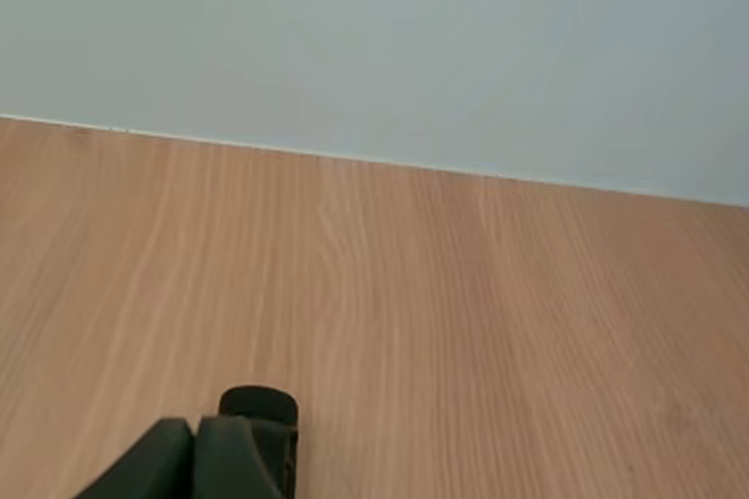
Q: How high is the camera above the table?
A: 22.1 centimetres
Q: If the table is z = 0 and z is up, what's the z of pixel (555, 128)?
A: 3.4 centimetres
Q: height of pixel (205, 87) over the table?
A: 3.2 centimetres
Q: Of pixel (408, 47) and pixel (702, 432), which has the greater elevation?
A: Pixel (408, 47)
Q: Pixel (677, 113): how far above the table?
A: 5.2 centimetres
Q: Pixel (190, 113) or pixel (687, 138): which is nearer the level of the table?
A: Pixel (190, 113)
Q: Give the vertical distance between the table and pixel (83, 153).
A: 0.0 centimetres
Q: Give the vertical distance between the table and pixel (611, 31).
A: 9.0 centimetres
